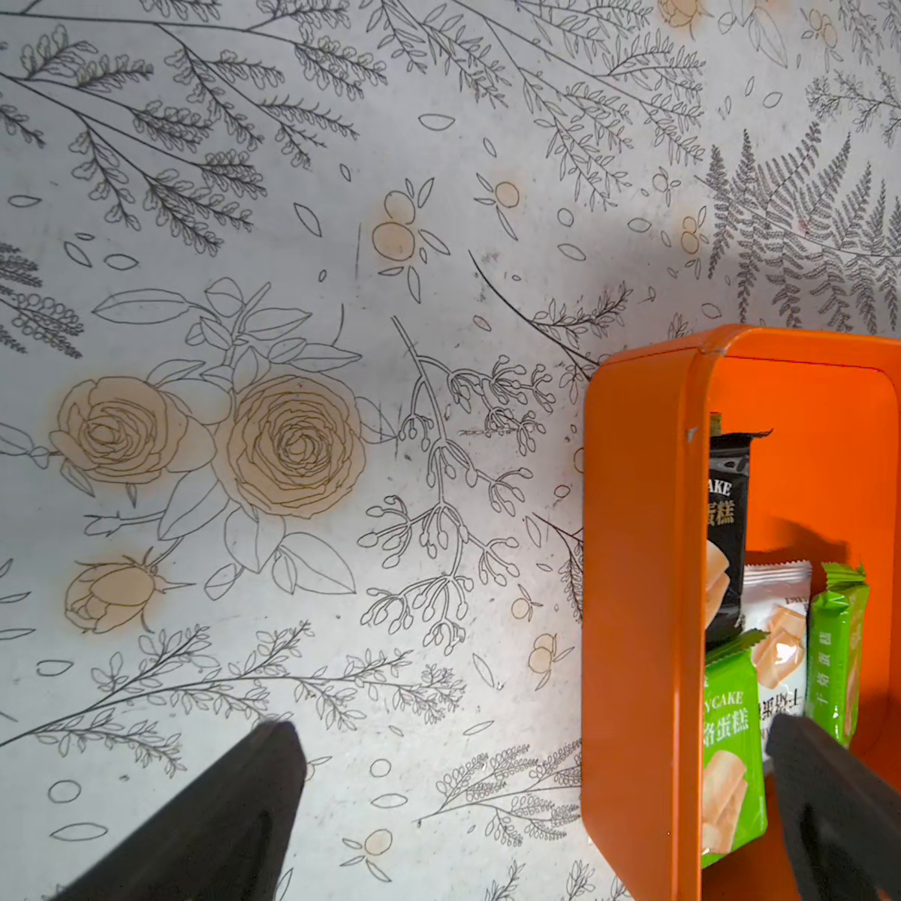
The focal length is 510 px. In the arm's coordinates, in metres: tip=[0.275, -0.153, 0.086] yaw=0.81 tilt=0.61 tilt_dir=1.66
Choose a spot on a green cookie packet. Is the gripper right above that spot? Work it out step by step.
Green cookie packet: pixel (733, 786)
Where the gripper would land: (422, 611)
Offset right in the image ~ 0.106 m
Offset up in the image ~ -0.065 m
Image right, in the arm's axes = (cos(yaw), sin(yaw)) = (cos(0.81), sin(0.81)) = (0.689, 0.724)
Image up, in the arm's axes = (-sin(yaw), cos(yaw)) = (-0.724, 0.689)
Move = offset right * image right + offset up * image up = 0.106 * (0.689, 0.724) + (-0.065) * (-0.724, 0.689) = (0.120, 0.032) m
Target = tip + move = (0.275, -0.153) + (0.120, 0.032) = (0.395, -0.121) m
Length of the move = sqrt(0.120**2 + 0.032**2) = 0.124 m
Lined up (within 0.02 m)? 0.124 >= 0.02, so no
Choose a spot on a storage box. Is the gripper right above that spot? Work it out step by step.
Storage box: pixel (899, 458)
Where the gripper would land: (422, 611)
Offset right in the image ~ 0.244 m
Offset up in the image ~ 0.043 m
Image right, in the arm's axes = (cos(yaw), sin(yaw)) = (cos(0.81), sin(0.81)) = (0.689, 0.724)
Image up, in the arm's axes = (-sin(yaw), cos(yaw)) = (-0.724, 0.689)
Move = offset right * image right + offset up * image up = 0.244 * (0.689, 0.724) + 0.043 * (-0.724, 0.689) = (0.137, 0.206) m
Target = tip + move = (0.275, -0.153) + (0.137, 0.206) = (0.412, 0.053) m
Length of the move = sqrt(0.137**2 + 0.206**2) = 0.247 m
Lined up (within 0.02 m)? 0.247 >= 0.02, so no
